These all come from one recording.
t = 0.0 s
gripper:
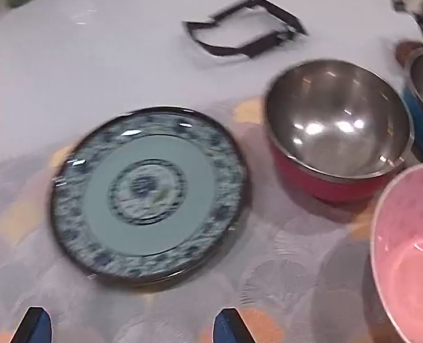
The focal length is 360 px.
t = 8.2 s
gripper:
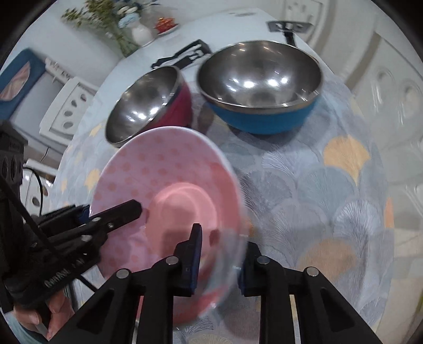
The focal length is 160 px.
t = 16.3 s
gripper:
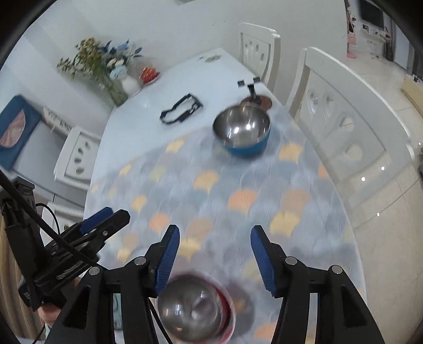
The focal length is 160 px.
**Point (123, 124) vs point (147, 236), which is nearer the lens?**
point (147, 236)

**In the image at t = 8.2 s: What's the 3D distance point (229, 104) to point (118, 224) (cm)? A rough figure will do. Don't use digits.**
thirteen centimetres

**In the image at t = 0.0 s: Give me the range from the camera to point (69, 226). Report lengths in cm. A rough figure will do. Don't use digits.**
twenty-eight centimetres

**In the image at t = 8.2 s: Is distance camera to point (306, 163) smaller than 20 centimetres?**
yes

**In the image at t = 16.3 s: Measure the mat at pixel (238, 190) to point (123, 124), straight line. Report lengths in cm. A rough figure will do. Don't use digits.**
sixty-four centimetres

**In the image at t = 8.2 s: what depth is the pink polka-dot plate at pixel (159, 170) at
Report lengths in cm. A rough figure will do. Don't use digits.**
fifteen centimetres

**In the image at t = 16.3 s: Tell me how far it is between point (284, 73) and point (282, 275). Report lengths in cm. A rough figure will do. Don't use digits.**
fifty-eight centimetres

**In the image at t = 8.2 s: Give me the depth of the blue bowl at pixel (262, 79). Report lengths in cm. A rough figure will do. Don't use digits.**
fourteen centimetres

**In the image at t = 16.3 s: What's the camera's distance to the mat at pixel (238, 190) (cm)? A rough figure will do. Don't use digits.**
thirty-two centimetres

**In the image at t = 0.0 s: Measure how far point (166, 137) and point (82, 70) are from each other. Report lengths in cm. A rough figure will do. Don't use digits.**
twenty-one centimetres

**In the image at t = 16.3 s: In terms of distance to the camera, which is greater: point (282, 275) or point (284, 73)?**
point (284, 73)

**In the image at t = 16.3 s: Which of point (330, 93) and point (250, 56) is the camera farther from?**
point (250, 56)

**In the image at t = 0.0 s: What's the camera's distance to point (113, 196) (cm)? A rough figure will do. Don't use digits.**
thirty-one centimetres

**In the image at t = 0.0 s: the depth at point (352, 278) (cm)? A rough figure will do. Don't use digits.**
twenty-four centimetres

